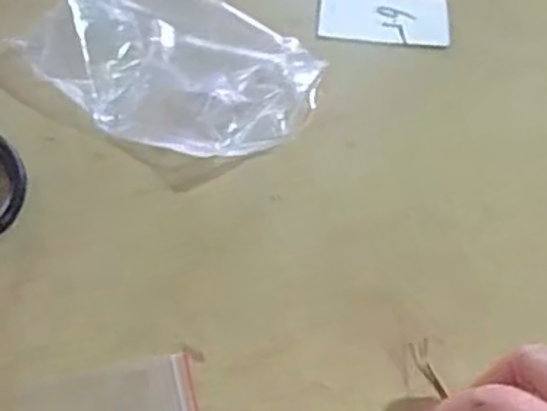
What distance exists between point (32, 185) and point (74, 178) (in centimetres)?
2.4

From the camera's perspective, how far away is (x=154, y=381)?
0.383 meters

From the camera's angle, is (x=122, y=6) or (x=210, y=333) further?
(x=122, y=6)

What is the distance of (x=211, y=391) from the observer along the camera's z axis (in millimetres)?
384

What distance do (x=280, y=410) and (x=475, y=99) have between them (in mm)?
257

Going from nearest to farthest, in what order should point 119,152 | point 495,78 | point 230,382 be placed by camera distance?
1. point 230,382
2. point 119,152
3. point 495,78

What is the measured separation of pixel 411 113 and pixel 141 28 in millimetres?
181

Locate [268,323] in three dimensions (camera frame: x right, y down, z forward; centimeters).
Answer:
(-0.3, 6.0, 41.0)

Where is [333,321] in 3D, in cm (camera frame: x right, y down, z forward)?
(3.1, 6.0, 41.4)

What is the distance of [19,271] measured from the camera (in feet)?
1.363

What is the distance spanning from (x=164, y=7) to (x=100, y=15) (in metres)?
0.041

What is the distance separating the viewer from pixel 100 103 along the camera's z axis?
1.598ft

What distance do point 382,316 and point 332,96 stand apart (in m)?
0.164

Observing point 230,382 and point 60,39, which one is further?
point 60,39

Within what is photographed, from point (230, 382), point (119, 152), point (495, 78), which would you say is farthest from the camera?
point (495, 78)

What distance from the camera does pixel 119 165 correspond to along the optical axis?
47.0 cm

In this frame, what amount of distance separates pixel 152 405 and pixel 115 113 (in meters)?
0.189

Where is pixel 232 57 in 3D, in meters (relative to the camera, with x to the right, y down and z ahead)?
(-0.025, -0.088, 0.476)

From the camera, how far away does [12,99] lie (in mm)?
495

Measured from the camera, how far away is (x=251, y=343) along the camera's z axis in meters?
0.402

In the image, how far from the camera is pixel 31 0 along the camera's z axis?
0.566 metres

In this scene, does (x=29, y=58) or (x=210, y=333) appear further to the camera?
(x=29, y=58)

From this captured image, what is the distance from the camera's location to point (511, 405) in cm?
32.4
